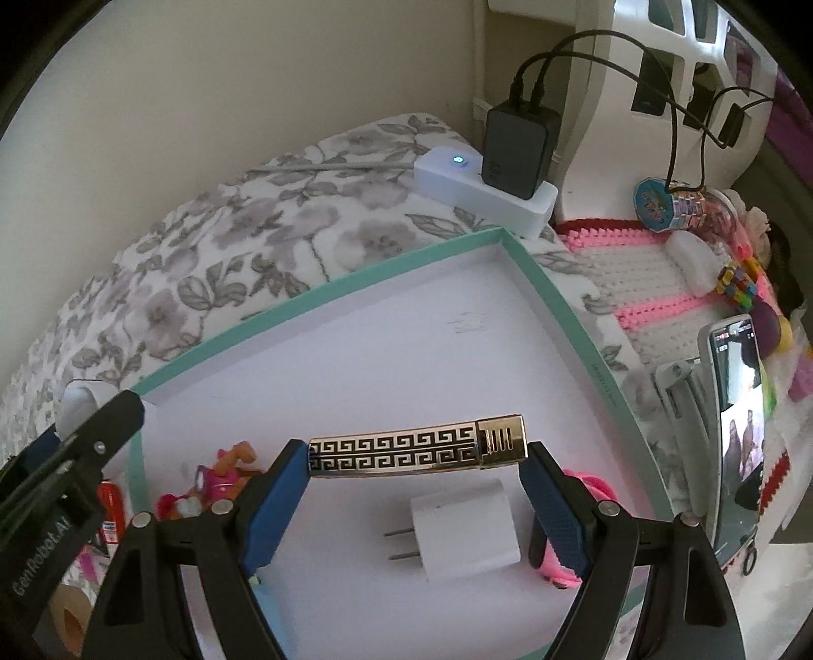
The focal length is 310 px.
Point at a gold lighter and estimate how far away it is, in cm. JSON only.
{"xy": [416, 446], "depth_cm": 10.1}
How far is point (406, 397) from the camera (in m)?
0.169
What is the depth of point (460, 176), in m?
0.209
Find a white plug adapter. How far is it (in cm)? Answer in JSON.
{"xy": [465, 528], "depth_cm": 11.5}
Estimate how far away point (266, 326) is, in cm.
17.5
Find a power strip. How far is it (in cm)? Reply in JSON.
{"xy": [483, 196], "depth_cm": 20.8}
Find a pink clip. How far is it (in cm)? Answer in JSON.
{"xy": [603, 490], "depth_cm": 12.4}
